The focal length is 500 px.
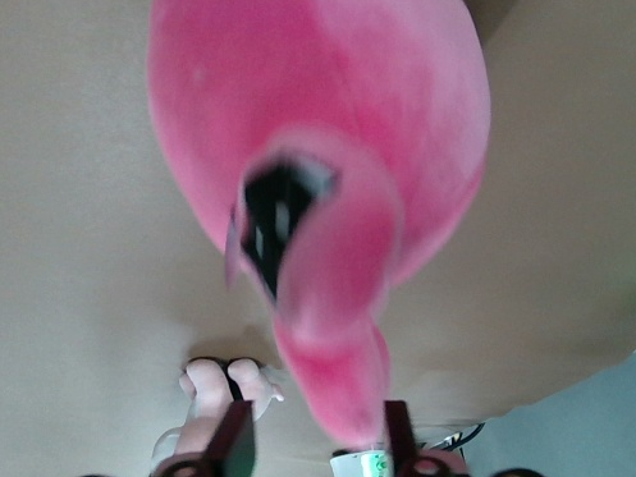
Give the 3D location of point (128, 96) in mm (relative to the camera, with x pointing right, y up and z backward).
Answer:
(-110, 83, -298)

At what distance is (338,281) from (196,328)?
1.488 feet

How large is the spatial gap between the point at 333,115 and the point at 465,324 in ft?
1.660

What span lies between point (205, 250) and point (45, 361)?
328mm

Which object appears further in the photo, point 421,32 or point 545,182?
point 545,182

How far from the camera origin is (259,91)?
0.549 feet

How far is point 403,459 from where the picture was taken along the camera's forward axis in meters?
0.120

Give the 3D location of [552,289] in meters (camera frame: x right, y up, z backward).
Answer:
(0.267, -0.058, -0.547)

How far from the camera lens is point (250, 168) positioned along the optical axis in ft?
0.512

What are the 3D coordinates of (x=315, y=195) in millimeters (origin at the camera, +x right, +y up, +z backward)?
(-1, 13, -148)

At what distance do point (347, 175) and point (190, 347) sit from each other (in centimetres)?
51.1

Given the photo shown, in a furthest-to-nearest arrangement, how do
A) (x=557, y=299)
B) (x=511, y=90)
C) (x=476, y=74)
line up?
(x=557, y=299)
(x=511, y=90)
(x=476, y=74)

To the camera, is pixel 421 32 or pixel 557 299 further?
pixel 557 299

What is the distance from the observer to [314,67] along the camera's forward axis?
0.164 m

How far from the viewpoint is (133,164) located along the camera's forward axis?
345 millimetres

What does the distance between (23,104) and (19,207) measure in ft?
0.351

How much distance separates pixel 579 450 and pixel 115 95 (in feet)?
3.300

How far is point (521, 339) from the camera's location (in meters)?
0.669

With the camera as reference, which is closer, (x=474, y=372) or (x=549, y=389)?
(x=474, y=372)

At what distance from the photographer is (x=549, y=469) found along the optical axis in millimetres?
972

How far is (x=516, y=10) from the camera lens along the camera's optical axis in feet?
0.854

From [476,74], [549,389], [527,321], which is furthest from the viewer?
[549,389]

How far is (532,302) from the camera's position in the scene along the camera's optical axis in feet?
1.871
